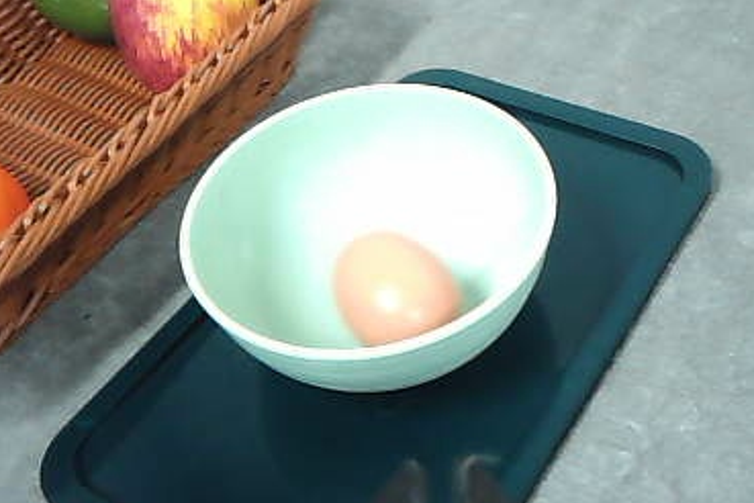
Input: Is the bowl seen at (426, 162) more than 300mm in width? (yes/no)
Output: no
